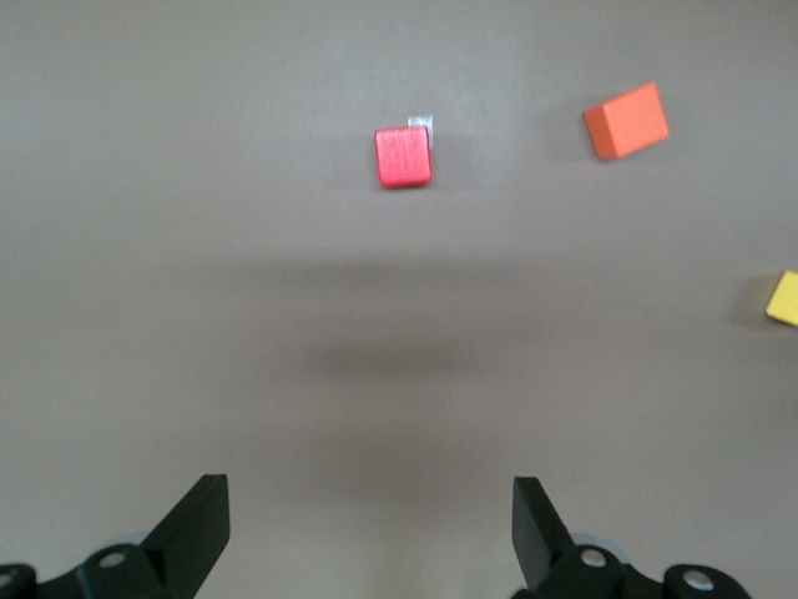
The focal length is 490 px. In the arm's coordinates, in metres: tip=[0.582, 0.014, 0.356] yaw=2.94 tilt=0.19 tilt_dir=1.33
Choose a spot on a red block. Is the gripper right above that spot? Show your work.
Red block: at (403, 146)
Where the gripper would land: (395, 268)
Error right in the picture ≈ 0.012 m
Error up in the picture ≈ 0.123 m
Picture right, in the arm's axes = (cos(yaw), sin(yaw)) = (cos(2.94), sin(2.94)) = (-0.980, 0.200)
Picture up, in the arm's axes = (-sin(yaw), cos(yaw)) = (-0.200, -0.980)
Move = error right × picture right + error up × picture up = 0.012 × (-0.980, 0.200) + 0.123 × (-0.200, -0.980) = (-0.036, -0.118) m
Target = tip + move = (0.582, 0.014) + (-0.036, -0.118) = (0.546, -0.104) m
Length of the move = √((-0.036)² + (-0.118)²) = 0.123 m
Lined up (within 0.02 m)? 0.123 ≥ 0.02, so no
